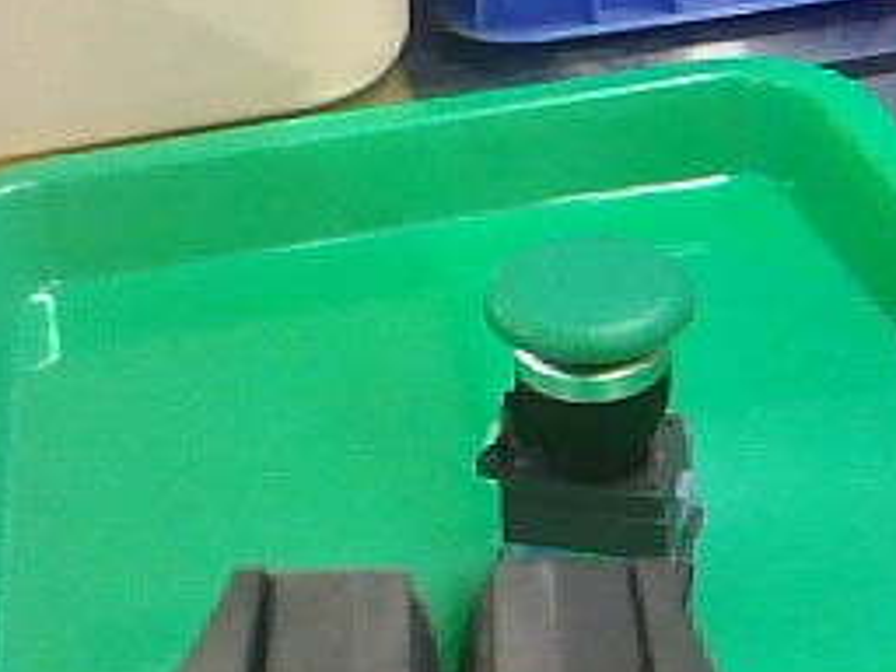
The green button width? [cm]
about 3.6 centimeters
Tell me how far into the scene the green button sits, measured from the camera. [cm]
about 30.1 centimeters
